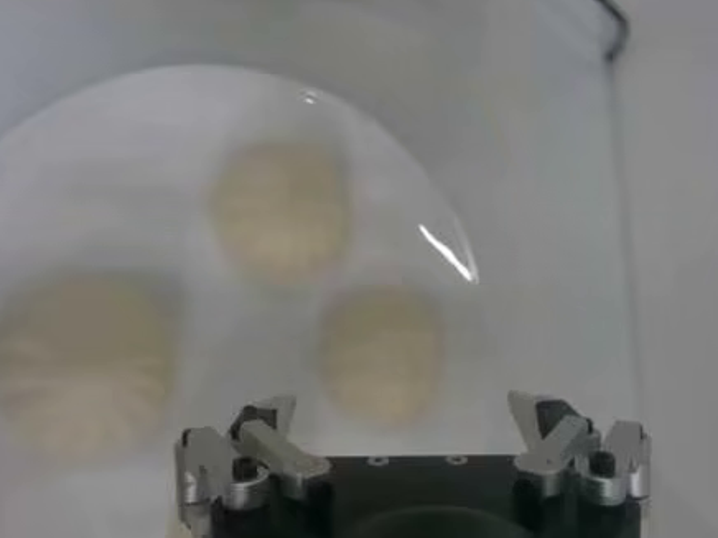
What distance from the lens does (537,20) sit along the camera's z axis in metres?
0.472

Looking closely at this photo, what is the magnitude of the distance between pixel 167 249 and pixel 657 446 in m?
0.414

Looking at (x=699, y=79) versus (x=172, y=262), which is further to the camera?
(x=699, y=79)

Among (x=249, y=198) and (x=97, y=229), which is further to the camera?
(x=249, y=198)

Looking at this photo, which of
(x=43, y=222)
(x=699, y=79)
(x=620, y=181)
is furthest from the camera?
(x=620, y=181)

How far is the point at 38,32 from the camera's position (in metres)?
0.287

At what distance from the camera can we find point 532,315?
0.418m

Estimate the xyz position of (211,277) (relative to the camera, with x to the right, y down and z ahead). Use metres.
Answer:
(-0.081, 0.005, 0.306)

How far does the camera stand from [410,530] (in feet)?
0.421

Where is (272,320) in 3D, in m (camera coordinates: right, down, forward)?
(-0.050, 0.030, 0.319)

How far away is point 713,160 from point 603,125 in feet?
0.331

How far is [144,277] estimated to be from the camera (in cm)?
28.9

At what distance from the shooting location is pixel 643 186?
47.6cm

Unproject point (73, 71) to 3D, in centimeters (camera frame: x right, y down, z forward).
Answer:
(-14.9, -10.3, 29.1)

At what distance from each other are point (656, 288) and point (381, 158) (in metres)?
0.279

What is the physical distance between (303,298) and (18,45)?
196 millimetres

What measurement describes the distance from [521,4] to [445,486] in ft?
1.454

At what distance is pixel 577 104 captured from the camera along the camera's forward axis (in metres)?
0.479

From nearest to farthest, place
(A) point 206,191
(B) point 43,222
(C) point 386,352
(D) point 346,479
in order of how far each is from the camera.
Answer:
(D) point 346,479 → (B) point 43,222 → (A) point 206,191 → (C) point 386,352

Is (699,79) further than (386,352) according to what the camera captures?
Yes

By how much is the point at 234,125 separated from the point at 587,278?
311mm

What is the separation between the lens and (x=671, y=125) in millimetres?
458

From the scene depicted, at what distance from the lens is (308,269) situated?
0.334 m
